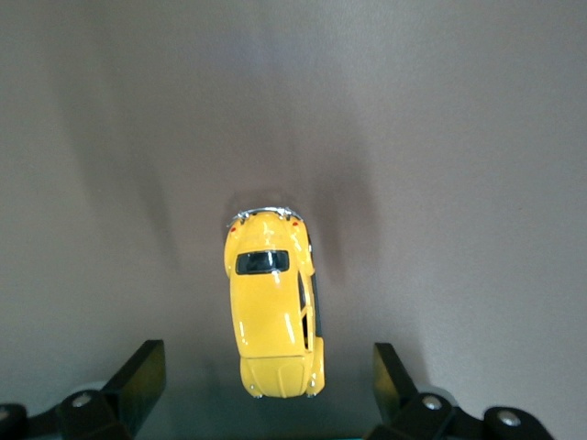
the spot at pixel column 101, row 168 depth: 0.201 m
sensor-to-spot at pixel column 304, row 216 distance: 0.196 m
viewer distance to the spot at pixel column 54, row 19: 0.187 m
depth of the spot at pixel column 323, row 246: 0.198 m
